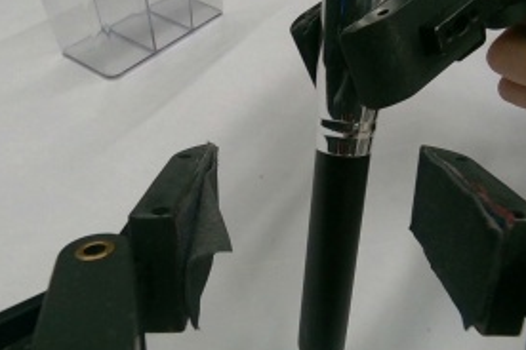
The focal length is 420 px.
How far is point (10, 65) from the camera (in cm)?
29.8
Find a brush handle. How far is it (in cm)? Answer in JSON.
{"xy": [342, 172], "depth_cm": 11.6}
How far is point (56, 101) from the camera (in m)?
0.274
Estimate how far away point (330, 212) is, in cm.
12.0
